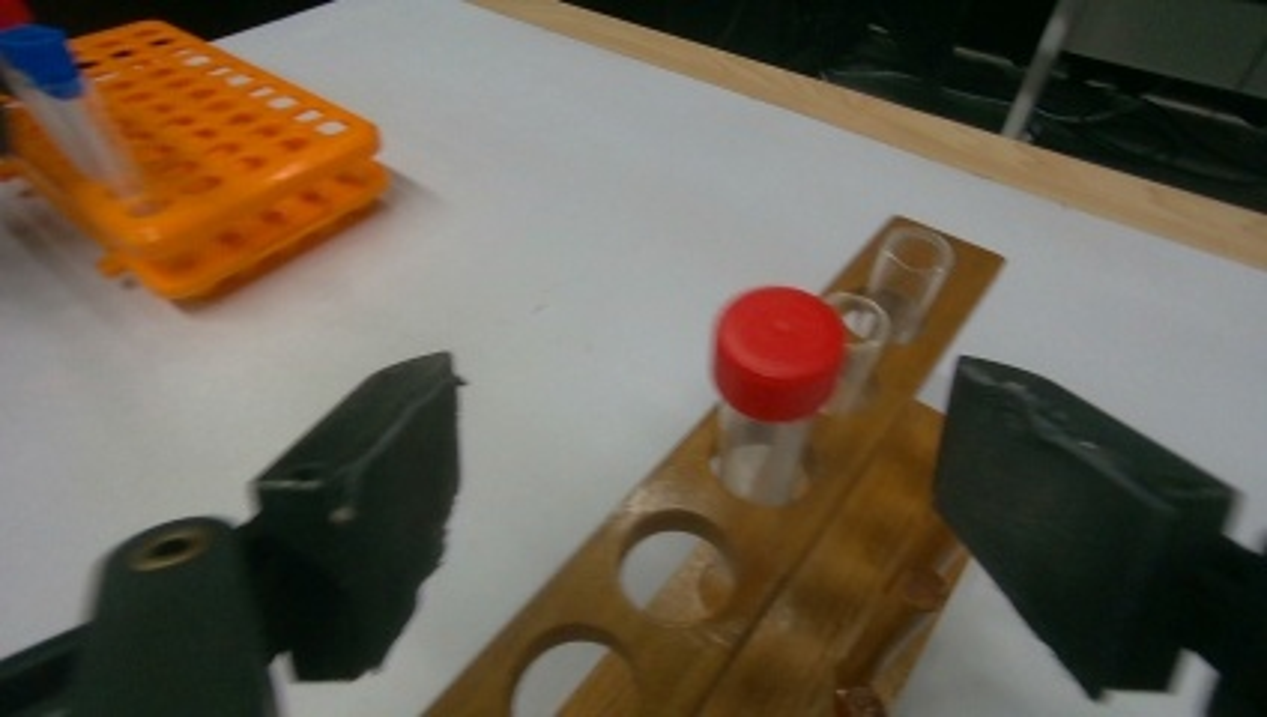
To switch this shot from landscape to portrait, suppose you rotate it a quarter turn to the left, counterclockwise. Would the blue cap at (x=34, y=43) then sit above or below the red cap at (x=781, y=330)?
below
For a loop over y counting down from height-1 in top-left-origin pixel coordinates, which is reached first, the blue cap at (x=34, y=43) or the red cap at (x=781, y=330)?
the red cap
If I pad the canvas so the blue cap at (x=34, y=43) ends up centred, which side needs the extra padding, right or left?
left
